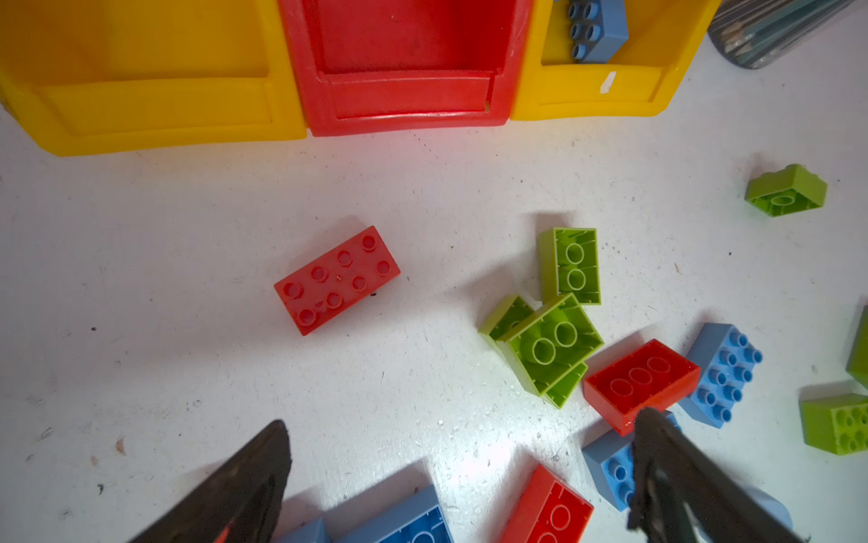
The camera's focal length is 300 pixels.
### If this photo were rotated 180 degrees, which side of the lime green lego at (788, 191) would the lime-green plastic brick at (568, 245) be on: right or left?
right

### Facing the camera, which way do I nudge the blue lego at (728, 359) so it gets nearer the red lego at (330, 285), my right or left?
right

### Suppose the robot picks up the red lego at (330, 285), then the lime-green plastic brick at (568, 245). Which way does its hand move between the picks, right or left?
right

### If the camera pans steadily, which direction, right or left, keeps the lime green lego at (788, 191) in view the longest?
right

